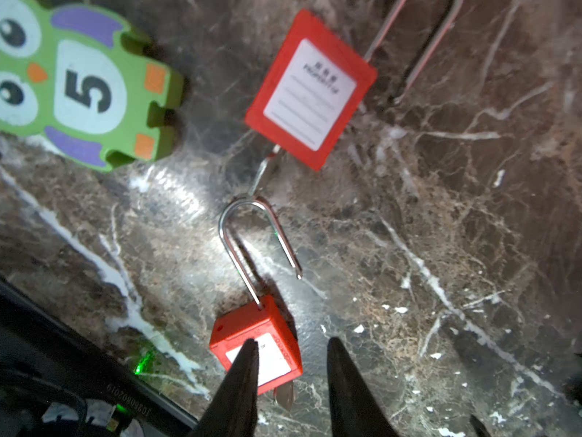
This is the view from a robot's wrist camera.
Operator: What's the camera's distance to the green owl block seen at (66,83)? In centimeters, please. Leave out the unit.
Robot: 8.9
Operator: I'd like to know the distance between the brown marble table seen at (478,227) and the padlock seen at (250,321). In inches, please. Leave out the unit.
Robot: 5.8
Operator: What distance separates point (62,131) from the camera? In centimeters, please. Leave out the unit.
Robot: 9.4
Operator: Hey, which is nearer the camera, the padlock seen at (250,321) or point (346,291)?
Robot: padlock seen at (250,321)
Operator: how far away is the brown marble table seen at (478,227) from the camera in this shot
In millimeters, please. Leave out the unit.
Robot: 153
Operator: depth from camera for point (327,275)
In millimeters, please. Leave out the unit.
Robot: 153
